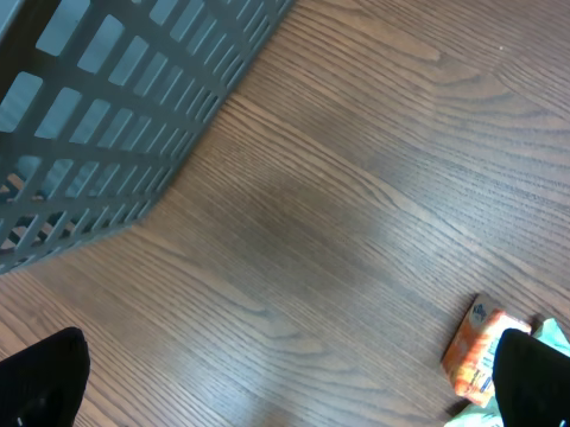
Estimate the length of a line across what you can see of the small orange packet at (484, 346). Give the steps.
Real size: about 7.4 cm
Edges: (457, 394), (504, 312)
Size in pixels = sqrt((504 - 457)^2 + (394 - 312)^2) = 95 px
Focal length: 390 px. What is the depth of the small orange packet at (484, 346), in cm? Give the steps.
Depth = focal length * real size / size in pixels = 390 * 7.4 / 95 = 30.4 cm
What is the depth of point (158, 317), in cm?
39.5
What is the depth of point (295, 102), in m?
0.362
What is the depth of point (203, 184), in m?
0.381
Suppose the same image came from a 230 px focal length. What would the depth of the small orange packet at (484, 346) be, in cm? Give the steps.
Depth = focal length * real size / size in pixels = 230 * 7.4 / 95 = 17.9 cm
